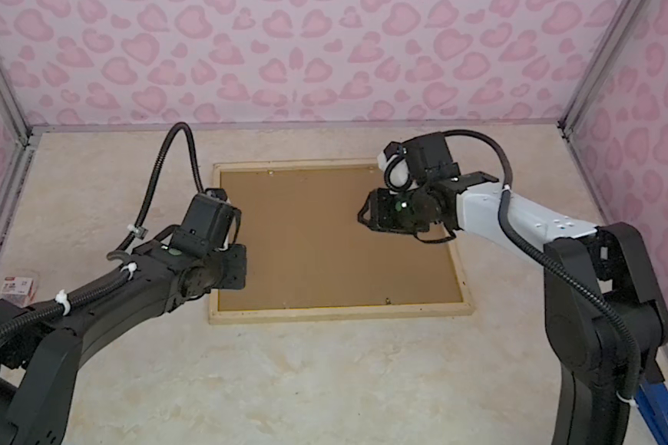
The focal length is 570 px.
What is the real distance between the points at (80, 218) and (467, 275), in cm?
71.2
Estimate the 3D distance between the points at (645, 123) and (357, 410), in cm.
73.0
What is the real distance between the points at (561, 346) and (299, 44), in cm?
72.7
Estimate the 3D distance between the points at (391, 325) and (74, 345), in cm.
60.7
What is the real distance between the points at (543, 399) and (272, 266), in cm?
46.6
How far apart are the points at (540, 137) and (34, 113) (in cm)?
108.1
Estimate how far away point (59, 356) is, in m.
0.46
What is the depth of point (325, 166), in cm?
117.4
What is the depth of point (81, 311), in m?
0.52
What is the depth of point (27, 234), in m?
1.06
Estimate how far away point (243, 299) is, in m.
0.95
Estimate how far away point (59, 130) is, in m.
1.25
